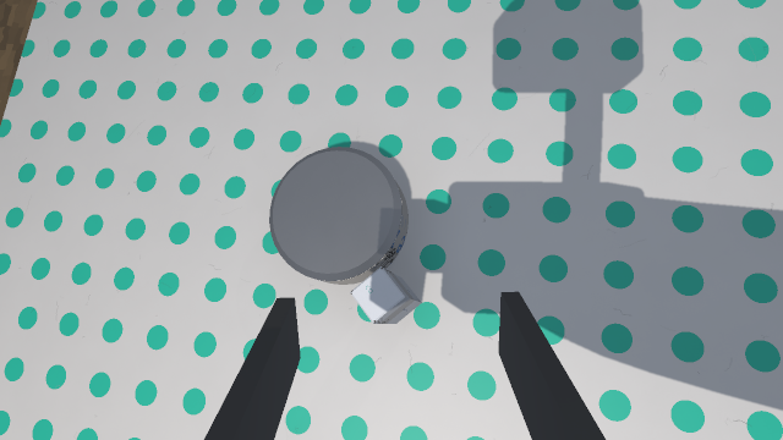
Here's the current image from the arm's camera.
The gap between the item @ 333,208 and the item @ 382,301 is 1.1 cm.
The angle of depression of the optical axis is 73 deg.
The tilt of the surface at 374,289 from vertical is 90 deg.
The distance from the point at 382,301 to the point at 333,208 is 7.5 cm.
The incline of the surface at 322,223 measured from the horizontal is 0 deg.
